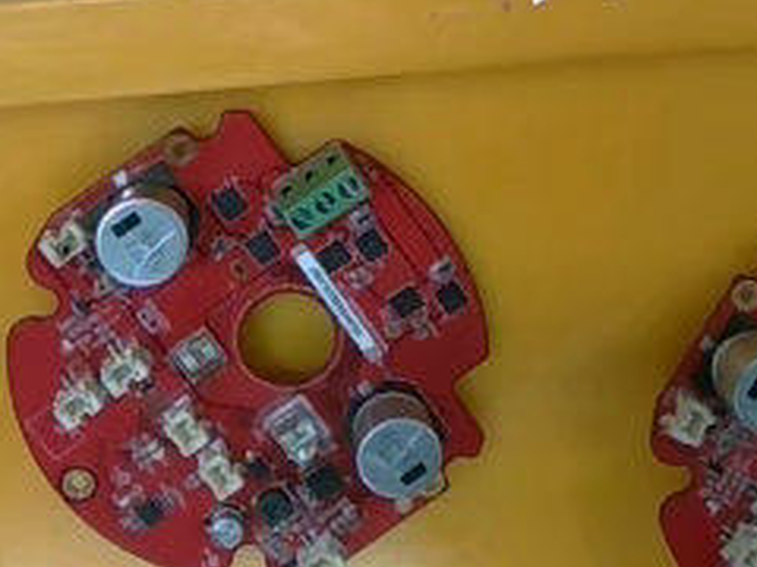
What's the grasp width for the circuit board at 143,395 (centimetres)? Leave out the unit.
9.2
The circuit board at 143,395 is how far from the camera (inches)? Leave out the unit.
9.4
